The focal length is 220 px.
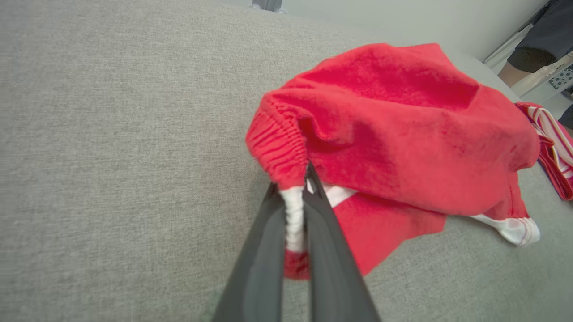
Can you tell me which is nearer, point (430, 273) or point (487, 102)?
point (430, 273)

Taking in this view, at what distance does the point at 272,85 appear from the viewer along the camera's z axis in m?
0.204

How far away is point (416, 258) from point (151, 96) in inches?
9.12

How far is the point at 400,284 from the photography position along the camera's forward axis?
147mm

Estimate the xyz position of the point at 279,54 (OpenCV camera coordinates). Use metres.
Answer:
(-0.007, -0.106, 0.235)

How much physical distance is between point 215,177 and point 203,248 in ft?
0.142

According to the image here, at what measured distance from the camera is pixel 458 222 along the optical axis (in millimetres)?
189

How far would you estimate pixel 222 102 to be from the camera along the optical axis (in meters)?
0.177

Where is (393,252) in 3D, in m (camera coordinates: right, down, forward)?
(0.078, 0.072, 0.156)

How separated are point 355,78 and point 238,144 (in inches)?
3.58

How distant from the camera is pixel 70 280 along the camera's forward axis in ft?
0.324

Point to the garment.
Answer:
(393, 134)

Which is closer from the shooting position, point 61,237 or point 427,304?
point 61,237

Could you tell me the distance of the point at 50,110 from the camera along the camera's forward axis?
134 millimetres

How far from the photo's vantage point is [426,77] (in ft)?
0.498

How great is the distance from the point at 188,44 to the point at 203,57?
2.3cm

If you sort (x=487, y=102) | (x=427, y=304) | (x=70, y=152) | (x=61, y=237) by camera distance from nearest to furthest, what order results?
(x=61, y=237)
(x=70, y=152)
(x=427, y=304)
(x=487, y=102)

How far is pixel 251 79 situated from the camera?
200 millimetres
